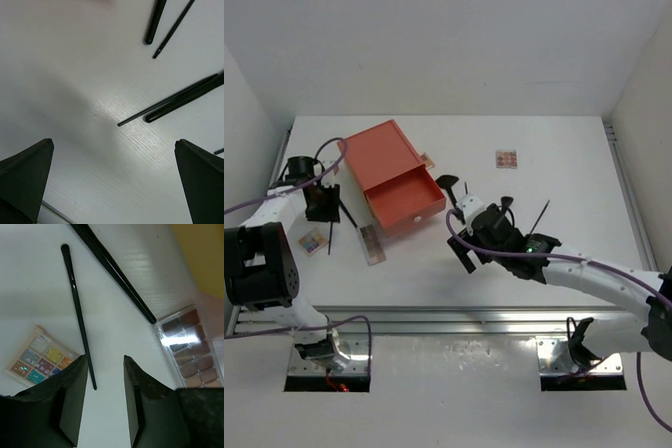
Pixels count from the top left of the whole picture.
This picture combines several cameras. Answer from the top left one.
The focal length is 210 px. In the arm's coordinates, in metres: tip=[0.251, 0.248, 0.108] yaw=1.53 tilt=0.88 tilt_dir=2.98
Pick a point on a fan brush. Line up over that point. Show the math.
Fan brush: pixel (198, 93)
Spot straight below the gripper: (101, 130)
Offset right in the image ~ 0.134 m
Offset up in the image ~ 0.050 m
Image right, in the arm's axes = (cos(yaw), sin(yaw)) = (cos(1.53), sin(1.53)) = (0.041, 0.999)
Image up, in the arm's axes = (-sin(yaw), cos(yaw)) = (-0.999, 0.041)
Move = offset right * image right + offset up * image up = 0.134 * (0.041, 0.999) + 0.050 * (-0.999, 0.041) = (-0.044, 0.136) m
Goal = tip + move = (0.251, 0.248) + (-0.044, 0.136) = (0.207, 0.384) m
Length of the move = sqrt((-0.044)**2 + 0.136**2) = 0.143 m
Already lined up (within 0.02 m)? 0.143 >= 0.02, so no
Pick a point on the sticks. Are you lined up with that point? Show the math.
Sticks: pixel (157, 9)
Spot straight below the gripper: (101, 130)
Offset right in the image ~ 0.075 m
Offset up in the image ~ 0.160 m
Image right, in the arm's axes = (cos(yaw), sin(yaw)) = (cos(1.53), sin(1.53)) = (0.041, 0.999)
Image up, in the arm's axes = (-sin(yaw), cos(yaw)) = (-0.999, 0.041)
Move = offset right * image right + offset up * image up = 0.075 * (0.041, 0.999) + 0.160 * (-0.999, 0.041) = (-0.157, 0.081) m
Goal = tip + move = (0.251, 0.248) + (-0.157, 0.081) = (0.094, 0.329) m
Length of the move = sqrt((-0.157)**2 + 0.081**2) = 0.177 m
Lined up (within 0.02 m)? 0.177 >= 0.02, so no
